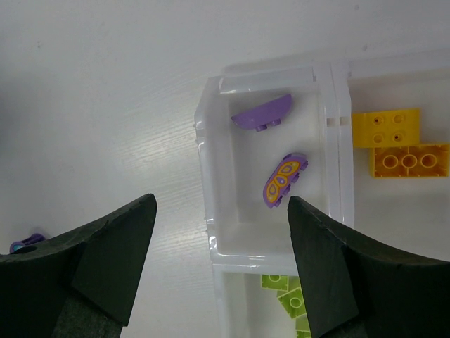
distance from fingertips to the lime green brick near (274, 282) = 7.8 inches
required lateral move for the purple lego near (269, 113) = right
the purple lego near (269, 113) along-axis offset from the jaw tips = 5.3 inches
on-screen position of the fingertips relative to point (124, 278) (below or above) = above
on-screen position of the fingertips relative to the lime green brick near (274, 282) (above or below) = above
